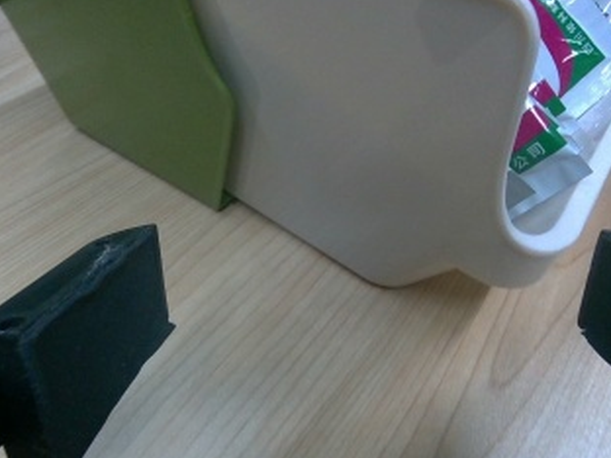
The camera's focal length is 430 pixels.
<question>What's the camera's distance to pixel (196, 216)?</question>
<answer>19 centimeters.</answer>
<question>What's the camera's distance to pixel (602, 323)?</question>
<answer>7 centimeters.</answer>
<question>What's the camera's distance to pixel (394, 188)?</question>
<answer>11 centimeters.</answer>
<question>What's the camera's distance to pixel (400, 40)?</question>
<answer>8 centimeters.</answer>
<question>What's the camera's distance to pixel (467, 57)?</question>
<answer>8 centimeters.</answer>
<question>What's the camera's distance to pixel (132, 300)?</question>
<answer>7 centimeters.</answer>
